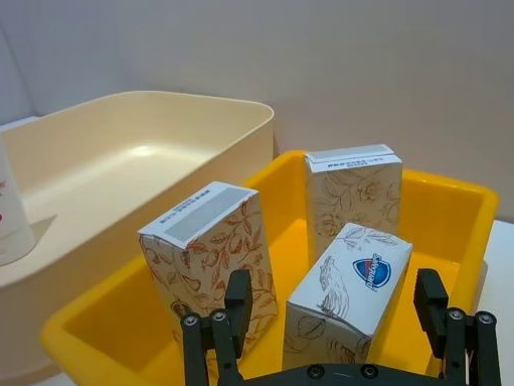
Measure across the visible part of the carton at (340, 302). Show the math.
Actual size ≈ 3.6 cm
Edge pixels: (298, 286), (385, 320)
Size in the image = sqrt((385 - 298)^2 + (320 - 286)^2) = 93 px
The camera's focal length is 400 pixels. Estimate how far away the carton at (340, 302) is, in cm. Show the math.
Distance = focal length * actual size / size in the image = 400 * 3.6 / 93 = 15.5 cm
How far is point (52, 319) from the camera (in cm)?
18.9
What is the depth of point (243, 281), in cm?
16.2
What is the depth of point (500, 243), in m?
0.347
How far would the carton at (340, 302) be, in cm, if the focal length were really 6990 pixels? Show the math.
Distance = focal length * actual size / size in the image = 6990 * 3.6 / 93 = 270.6 cm
